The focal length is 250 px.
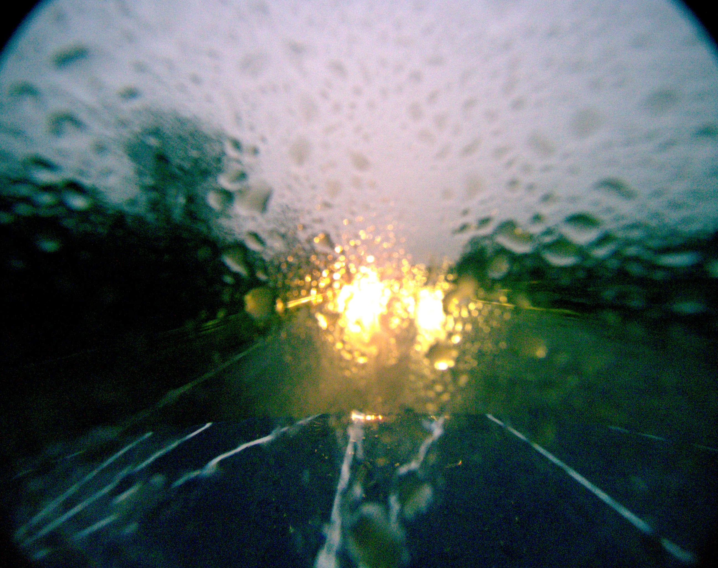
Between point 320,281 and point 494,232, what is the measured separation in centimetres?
4738

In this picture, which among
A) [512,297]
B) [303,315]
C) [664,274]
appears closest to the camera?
[303,315]

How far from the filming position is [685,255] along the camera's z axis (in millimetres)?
57189

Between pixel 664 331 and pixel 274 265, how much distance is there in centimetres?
3341

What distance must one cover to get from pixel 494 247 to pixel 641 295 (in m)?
68.1

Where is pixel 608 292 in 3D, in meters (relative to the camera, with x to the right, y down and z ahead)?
(10.39, 0.22, 10.56)

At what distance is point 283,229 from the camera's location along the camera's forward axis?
55.9 meters

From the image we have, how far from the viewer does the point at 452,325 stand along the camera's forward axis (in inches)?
373

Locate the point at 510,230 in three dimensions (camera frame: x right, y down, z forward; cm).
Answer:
(3477, -1300, 5845)

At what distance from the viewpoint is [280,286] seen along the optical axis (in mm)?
34755

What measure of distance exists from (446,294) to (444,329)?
19.2 m

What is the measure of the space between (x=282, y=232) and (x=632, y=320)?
5500cm

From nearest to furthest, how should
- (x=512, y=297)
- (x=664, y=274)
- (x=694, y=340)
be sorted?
1. (x=694, y=340)
2. (x=512, y=297)
3. (x=664, y=274)

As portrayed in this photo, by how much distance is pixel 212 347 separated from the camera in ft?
23.1

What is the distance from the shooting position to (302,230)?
5575cm

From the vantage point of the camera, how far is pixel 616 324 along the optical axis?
880 cm

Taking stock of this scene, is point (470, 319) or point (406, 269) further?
point (406, 269)

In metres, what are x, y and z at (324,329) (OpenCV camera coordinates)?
(-1.36, 1.60, 9.41)

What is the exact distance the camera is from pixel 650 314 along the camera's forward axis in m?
9.10

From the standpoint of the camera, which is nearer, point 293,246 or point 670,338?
point 670,338

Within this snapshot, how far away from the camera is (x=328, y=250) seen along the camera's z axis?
74.2 metres

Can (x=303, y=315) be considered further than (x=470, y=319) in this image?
Yes

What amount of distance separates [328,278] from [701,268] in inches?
3149
